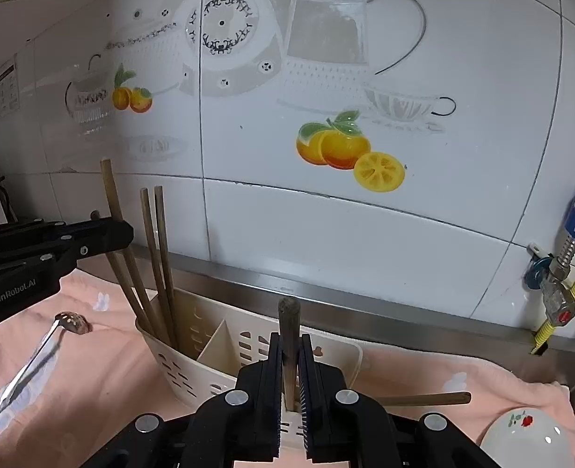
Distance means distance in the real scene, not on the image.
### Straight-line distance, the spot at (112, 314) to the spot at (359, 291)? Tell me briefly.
My estimate is 36.1 cm.

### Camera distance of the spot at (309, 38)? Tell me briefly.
The spot at (309, 38) sits about 20.1 cm away.

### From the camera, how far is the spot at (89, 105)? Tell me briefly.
Close to 28.0 cm.

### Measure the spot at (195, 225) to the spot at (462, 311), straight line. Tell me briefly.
33.4 cm

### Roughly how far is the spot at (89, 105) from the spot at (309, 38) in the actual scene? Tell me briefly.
28.1 cm

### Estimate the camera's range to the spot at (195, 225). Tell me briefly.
The spot at (195, 225) sits about 33.2 cm away.

